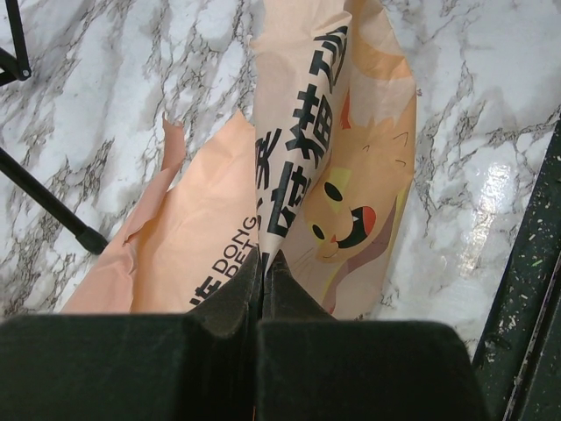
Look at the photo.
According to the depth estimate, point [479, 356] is 252 millimeters from the camera.
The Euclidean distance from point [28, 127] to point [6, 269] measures 160 millimeters.
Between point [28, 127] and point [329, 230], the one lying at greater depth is point [28, 127].
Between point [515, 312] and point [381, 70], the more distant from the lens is point [515, 312].
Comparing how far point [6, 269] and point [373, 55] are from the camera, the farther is point [6, 269].
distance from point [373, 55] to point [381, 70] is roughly 9 millimeters
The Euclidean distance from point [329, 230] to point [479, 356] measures 175 millimeters.
